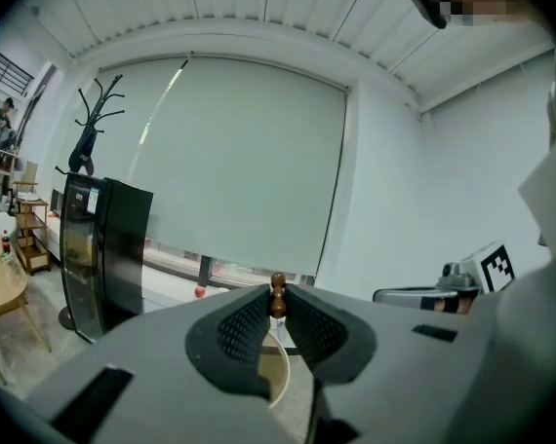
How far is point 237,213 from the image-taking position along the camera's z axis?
1.049m

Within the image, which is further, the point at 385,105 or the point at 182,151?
the point at 385,105

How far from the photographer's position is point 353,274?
100.6cm

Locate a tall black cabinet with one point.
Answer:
(101, 256)

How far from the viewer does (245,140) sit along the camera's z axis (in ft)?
3.389

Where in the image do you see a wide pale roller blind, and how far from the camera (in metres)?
(239, 159), 1.034 metres

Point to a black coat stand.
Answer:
(94, 129)

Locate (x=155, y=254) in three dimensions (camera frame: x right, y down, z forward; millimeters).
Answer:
(-1190, 332, 1180)

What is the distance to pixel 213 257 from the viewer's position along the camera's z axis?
3.384 feet

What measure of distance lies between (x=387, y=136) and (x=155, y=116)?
83.03 inches

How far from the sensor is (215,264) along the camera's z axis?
1.264 metres

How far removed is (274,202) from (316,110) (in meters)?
0.953

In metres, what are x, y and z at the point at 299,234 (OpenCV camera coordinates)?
(0.170, 0.096, 1.133)

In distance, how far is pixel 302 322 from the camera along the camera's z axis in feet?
0.275

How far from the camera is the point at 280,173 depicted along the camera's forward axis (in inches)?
42.90

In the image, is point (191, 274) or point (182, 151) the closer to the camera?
point (182, 151)

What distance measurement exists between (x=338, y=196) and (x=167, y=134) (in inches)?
59.39

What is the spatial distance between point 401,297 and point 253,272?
1311mm

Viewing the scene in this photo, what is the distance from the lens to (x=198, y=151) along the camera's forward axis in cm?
97.8
